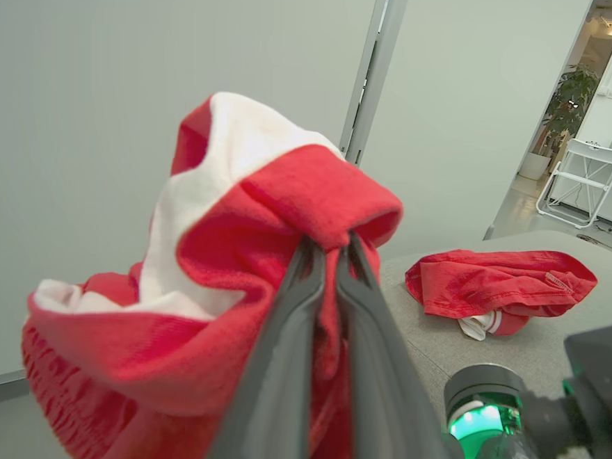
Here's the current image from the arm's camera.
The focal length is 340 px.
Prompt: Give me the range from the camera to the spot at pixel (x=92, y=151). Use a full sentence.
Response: The spot at pixel (x=92, y=151) is at a depth of 48.6 centimeters.

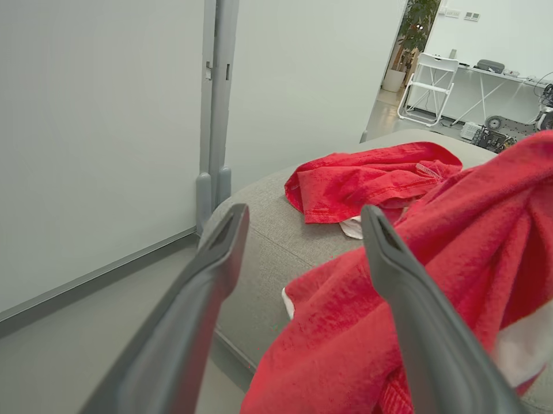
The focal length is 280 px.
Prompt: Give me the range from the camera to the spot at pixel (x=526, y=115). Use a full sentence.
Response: The spot at pixel (x=526, y=115) is at a depth of 273.0 centimeters.

